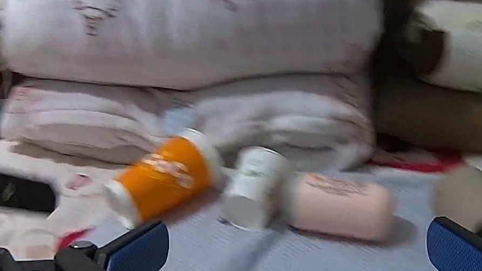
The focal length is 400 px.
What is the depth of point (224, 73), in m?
0.558
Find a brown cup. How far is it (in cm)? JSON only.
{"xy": [475, 200], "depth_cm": 36.7}
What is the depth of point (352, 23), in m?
0.513
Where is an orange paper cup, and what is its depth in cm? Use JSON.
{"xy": [165, 181], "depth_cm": 45.4}
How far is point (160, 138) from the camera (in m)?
0.571
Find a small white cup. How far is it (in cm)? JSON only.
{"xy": [255, 188], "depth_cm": 43.4}
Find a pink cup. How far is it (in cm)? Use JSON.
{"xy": [341, 207], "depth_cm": 40.6}
